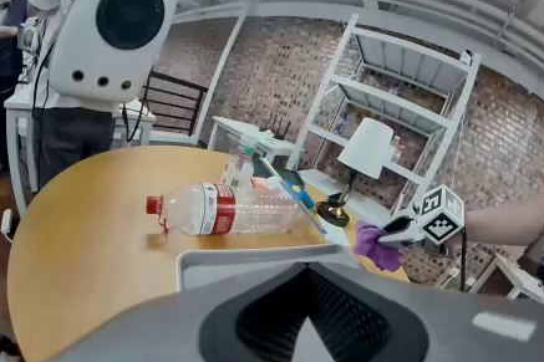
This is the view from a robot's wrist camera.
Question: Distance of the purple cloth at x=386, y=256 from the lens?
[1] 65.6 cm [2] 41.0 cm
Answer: 2

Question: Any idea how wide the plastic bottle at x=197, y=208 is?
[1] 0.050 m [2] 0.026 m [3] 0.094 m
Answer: 3

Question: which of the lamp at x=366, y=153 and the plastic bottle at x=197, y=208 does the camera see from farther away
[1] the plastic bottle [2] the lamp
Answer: 2

